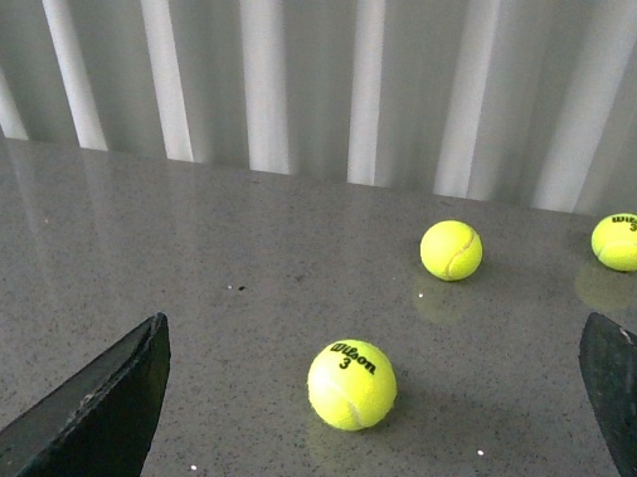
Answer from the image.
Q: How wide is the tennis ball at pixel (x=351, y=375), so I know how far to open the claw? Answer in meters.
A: approx. 0.065 m
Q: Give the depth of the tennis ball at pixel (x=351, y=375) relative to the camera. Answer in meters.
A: approx. 0.361 m
